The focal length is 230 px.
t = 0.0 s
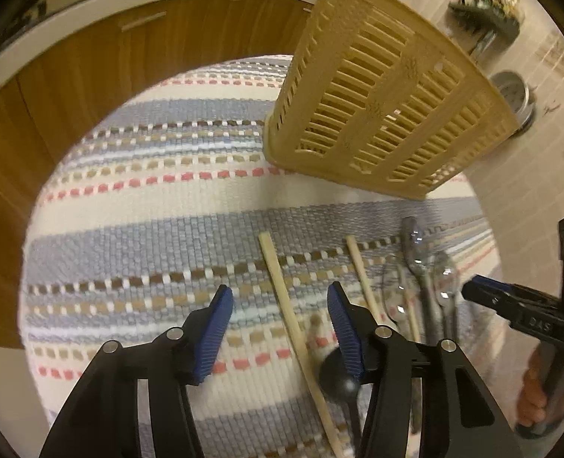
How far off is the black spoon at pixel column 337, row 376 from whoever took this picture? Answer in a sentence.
The depth is 10.7 cm.
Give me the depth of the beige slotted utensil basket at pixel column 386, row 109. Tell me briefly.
Maybe 11.3 cm.
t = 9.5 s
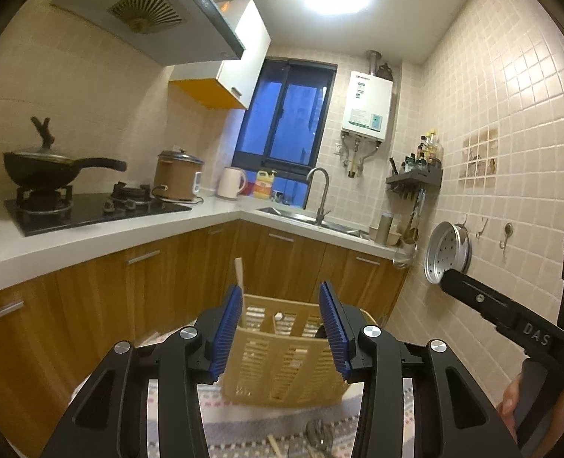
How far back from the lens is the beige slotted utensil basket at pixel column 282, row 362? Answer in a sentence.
I'd say 22.4 cm.
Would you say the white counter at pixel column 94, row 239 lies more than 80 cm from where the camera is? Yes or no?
no
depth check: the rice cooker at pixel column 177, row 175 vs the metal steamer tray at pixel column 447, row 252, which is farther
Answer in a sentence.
The rice cooker sits farther back.
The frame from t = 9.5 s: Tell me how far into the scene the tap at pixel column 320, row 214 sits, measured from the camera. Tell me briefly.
159.9 cm.
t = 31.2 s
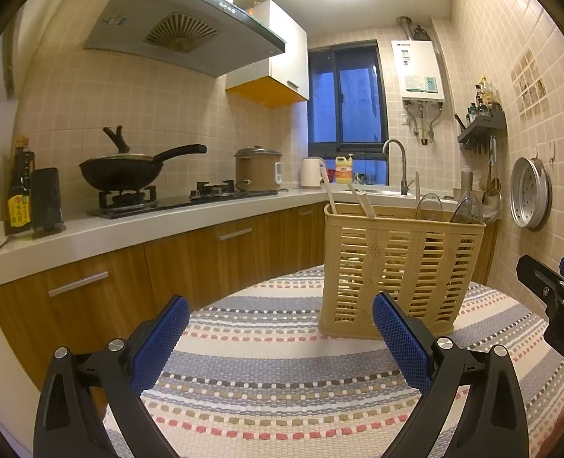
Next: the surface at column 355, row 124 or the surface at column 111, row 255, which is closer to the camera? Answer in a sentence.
It's the surface at column 111, row 255.
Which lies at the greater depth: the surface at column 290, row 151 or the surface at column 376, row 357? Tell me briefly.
Looks like the surface at column 290, row 151.
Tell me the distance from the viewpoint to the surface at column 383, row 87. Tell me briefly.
Roughly 147.2 cm from the viewpoint.
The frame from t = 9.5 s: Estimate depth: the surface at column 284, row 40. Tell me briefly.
Maybe 156.4 cm.
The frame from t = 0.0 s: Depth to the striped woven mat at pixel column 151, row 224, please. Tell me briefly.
13.3 cm.
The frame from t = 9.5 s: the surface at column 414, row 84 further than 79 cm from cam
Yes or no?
yes
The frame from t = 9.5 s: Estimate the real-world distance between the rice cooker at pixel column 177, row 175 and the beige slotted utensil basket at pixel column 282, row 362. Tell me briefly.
~107.7 cm
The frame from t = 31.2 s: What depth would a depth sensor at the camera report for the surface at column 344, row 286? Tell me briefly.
Roughly 23.1 cm.
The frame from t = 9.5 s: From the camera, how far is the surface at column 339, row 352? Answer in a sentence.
The depth is 7.3 cm.
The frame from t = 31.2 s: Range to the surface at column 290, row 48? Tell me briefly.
About 124.9 cm from the camera.
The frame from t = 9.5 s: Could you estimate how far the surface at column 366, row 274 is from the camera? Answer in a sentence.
I'd say 120.9 cm.
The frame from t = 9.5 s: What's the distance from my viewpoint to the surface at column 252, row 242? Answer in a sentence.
The surface at column 252, row 242 sits about 130.1 cm away.
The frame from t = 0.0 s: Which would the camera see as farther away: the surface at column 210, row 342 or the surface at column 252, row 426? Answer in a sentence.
I think the surface at column 252, row 426.
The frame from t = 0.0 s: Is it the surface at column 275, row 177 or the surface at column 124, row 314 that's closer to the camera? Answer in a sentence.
That would be the surface at column 124, row 314.
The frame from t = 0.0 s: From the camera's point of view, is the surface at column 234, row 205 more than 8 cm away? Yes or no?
yes
